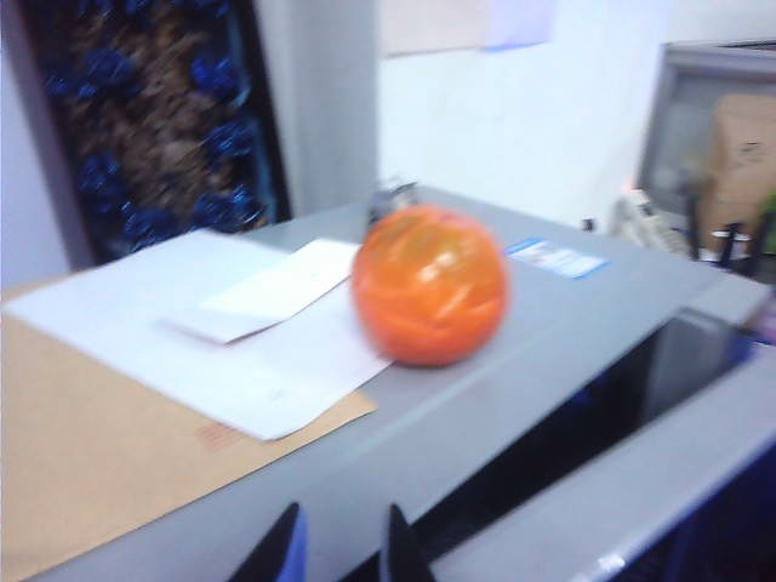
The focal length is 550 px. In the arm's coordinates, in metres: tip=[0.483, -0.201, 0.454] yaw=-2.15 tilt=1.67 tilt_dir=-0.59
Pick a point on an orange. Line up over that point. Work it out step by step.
Orange: pixel (427, 285)
Where the gripper would land: below the picture
Offset right in the picture ≈ 0.020 m
Offset up in the picture ≈ 0.140 m
Picture right, in the arm's axes = (cos(yaw), sin(yaw)) = (cos(-2.15), sin(-2.15)) = (-0.547, -0.837)
Picture up, in the arm's axes = (-sin(yaw), cos(yaw)) = (0.837, -0.547)
Move = offset right · picture right + offset up · picture up = 0.020 · (-0.547, -0.837) + 0.140 · (0.837, -0.547) = (0.106, -0.093) m
Goal = tip + move = (0.483, -0.201) + (0.106, -0.093) = (0.589, -0.294) m
Distance to move = √(0.106² + (-0.093)²) = 0.141 m
Lined up already (within 0.02 m)? 0.141 ≥ 0.02, so no
